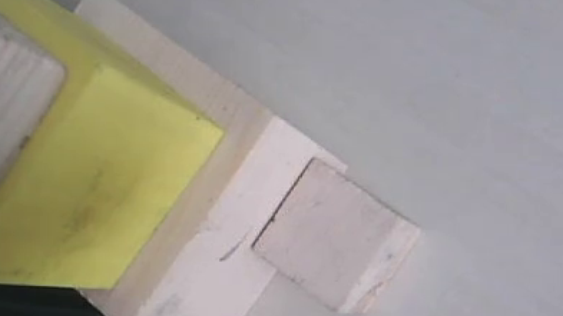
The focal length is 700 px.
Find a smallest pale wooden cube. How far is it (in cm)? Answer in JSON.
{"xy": [331, 232], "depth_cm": 23.9}
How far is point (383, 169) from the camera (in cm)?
27.8
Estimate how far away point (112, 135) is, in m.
0.170
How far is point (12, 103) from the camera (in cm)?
14.5
